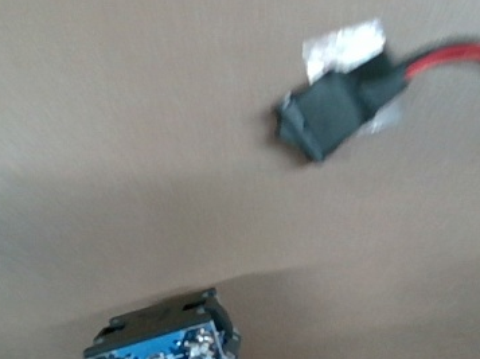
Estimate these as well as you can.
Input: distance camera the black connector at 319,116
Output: around 14.6 cm
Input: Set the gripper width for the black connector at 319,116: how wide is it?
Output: around 1.7 cm
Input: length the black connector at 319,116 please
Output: around 3.8 cm
